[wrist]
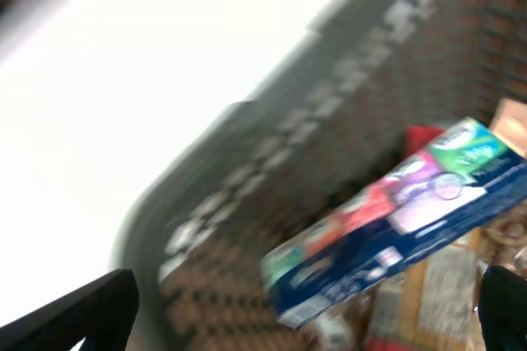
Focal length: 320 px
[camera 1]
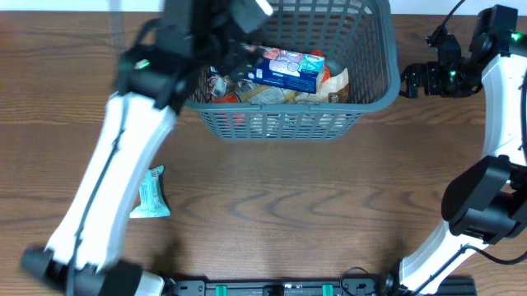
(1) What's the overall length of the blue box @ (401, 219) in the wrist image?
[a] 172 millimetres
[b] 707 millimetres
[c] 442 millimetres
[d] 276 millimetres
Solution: d
